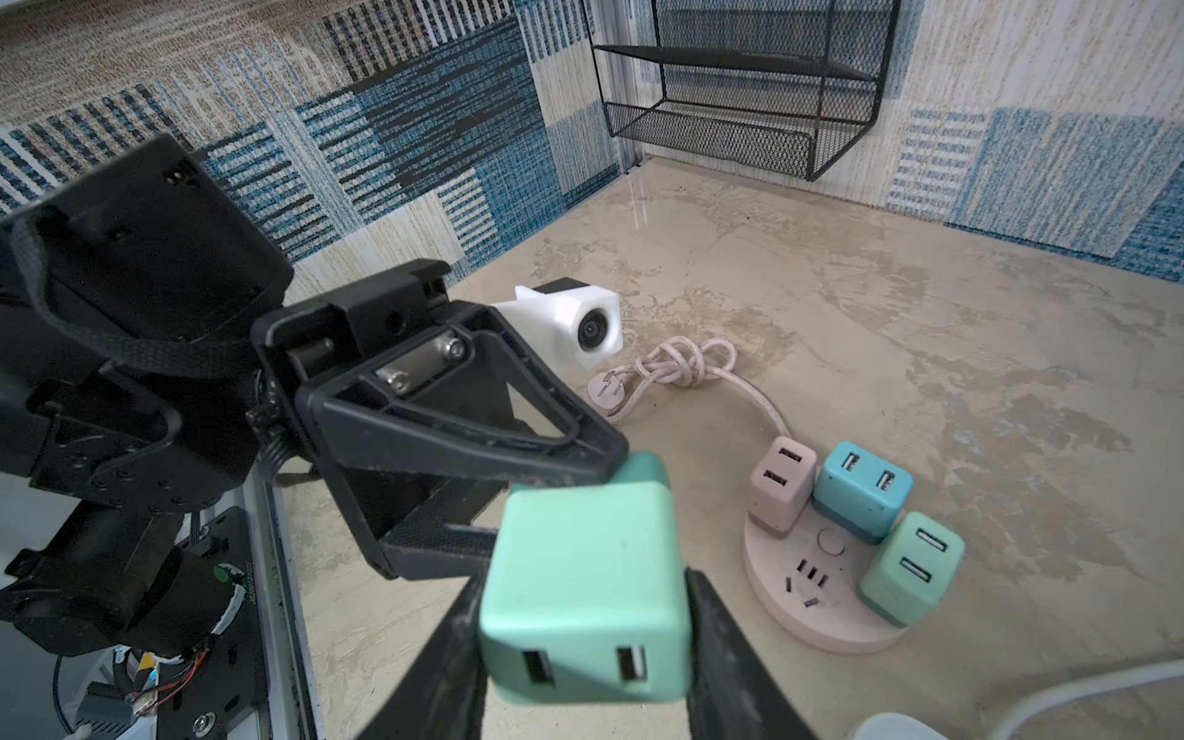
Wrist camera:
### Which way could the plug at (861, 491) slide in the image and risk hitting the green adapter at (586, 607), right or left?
left

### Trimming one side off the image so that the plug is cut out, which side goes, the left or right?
right

